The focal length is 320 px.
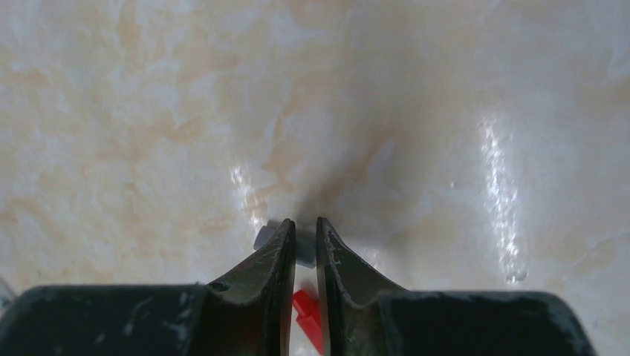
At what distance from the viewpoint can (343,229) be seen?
149 mm

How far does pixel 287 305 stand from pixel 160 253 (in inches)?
4.94

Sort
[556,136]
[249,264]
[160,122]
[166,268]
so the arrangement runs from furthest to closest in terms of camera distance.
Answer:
[166,268] > [160,122] > [556,136] > [249,264]

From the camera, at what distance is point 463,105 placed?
0.118 metres

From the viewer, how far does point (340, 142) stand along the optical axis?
5.39 inches

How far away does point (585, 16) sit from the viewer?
10.0 cm

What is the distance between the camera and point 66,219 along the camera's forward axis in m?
0.211

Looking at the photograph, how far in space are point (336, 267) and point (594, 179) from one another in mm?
99

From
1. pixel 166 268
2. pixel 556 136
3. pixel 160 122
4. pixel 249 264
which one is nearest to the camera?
pixel 249 264

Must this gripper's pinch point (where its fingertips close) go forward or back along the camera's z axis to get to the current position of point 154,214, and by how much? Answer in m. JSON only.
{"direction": "forward", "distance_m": 0.035}

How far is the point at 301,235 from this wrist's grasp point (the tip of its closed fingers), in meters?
0.010

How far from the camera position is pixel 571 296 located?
0.416ft

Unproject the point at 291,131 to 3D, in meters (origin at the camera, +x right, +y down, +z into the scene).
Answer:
(-0.010, -0.021, 0.142)

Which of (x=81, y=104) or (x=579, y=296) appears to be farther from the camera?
(x=81, y=104)

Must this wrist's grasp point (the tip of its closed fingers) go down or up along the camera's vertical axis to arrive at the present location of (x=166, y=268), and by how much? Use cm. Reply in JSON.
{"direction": "down", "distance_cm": 3.3}

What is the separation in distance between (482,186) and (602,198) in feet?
0.128

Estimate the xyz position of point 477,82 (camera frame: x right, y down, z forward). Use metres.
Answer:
(0.058, -0.035, 0.114)

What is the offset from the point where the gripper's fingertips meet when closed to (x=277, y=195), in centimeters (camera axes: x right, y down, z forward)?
(-1.4, -1.3, 0.6)

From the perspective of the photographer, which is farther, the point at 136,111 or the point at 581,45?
the point at 136,111

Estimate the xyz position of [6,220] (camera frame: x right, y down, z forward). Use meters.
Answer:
(-0.226, 0.030, 0.233)

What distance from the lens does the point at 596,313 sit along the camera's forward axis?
0.413 feet

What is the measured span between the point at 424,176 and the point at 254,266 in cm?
7.8

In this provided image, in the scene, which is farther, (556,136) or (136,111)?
(136,111)

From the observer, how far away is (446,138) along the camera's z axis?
12.3 centimetres

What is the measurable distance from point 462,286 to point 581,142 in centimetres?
7.2

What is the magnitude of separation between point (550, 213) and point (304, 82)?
108mm

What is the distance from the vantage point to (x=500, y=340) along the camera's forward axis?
0.103 ft
